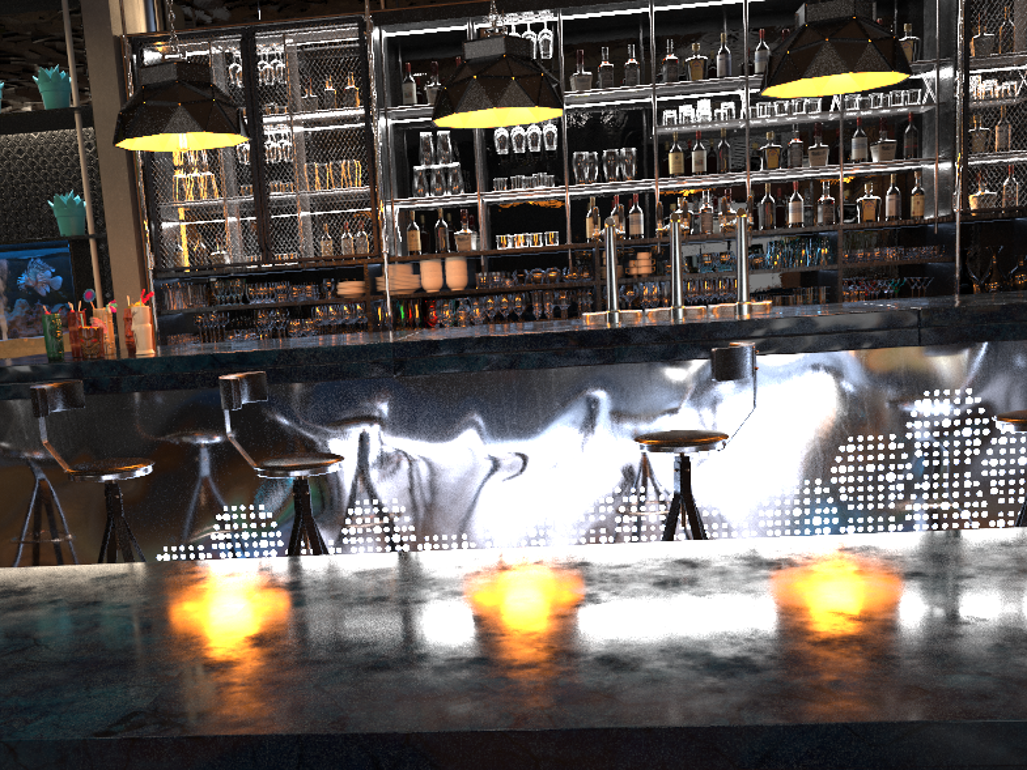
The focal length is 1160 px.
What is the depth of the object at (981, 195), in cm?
725.5
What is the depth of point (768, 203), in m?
7.362
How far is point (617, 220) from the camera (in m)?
7.534
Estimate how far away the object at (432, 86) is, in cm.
750.7
